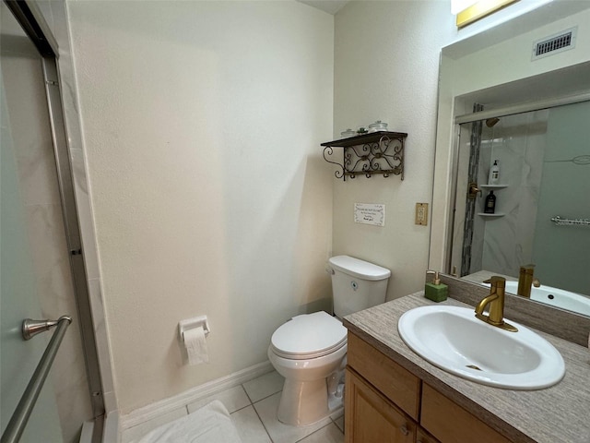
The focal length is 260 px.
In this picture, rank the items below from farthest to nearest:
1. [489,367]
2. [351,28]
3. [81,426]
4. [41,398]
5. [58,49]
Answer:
[351,28]
[81,426]
[58,49]
[489,367]
[41,398]

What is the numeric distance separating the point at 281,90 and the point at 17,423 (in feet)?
5.68

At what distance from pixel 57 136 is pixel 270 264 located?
126 cm

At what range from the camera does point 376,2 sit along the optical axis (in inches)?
57.8

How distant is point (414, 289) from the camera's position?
1.41 m

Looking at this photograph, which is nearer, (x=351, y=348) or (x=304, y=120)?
(x=351, y=348)

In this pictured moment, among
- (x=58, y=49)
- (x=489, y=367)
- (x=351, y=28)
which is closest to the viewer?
(x=489, y=367)

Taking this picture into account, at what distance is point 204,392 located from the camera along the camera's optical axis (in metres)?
1.64

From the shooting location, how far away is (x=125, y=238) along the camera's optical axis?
1.34 m

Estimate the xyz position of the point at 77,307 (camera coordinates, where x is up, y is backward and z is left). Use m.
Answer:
(-0.42, -1.27, 1.06)

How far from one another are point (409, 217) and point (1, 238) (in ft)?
4.95

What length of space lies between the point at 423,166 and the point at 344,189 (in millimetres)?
599

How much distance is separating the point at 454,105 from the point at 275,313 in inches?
62.4

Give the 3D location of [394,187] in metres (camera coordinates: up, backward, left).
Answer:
(0.19, -1.47, -0.56)

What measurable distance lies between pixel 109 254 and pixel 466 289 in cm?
171

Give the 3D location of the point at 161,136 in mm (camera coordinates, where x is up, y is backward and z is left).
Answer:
(446, -1364, 696)

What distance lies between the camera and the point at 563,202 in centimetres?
90

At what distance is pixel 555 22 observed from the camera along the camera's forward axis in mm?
874

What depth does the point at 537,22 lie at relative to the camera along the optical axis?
906 millimetres

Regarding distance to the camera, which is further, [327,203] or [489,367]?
[327,203]

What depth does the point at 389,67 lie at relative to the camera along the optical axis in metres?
1.43

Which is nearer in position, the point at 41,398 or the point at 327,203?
the point at 41,398

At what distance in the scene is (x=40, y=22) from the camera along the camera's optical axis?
918 mm
